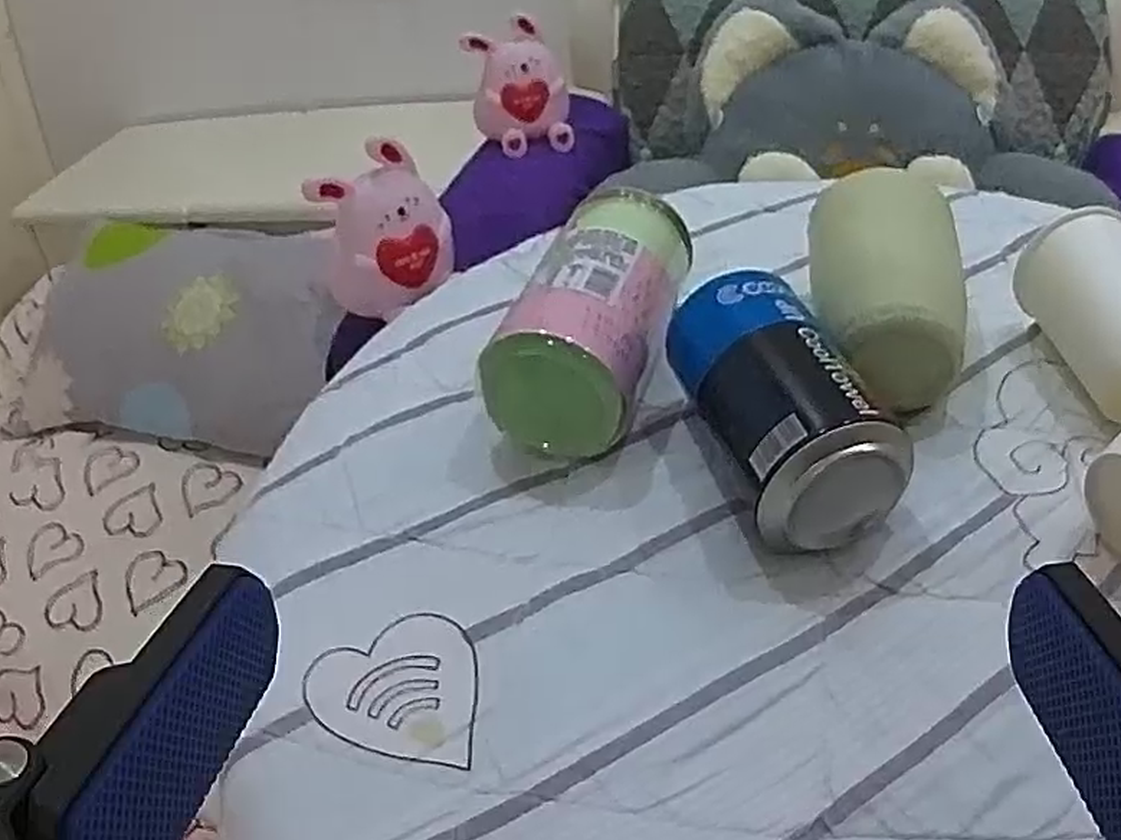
The span of the blue can @ (828, 463) from edge to edge is 5.5 cm.
In camera coordinates, the blue can @ (828, 463) has a depth of 29.8 cm.
The picture puts the grey plush @ (843, 99) at a depth of 97.4 cm.
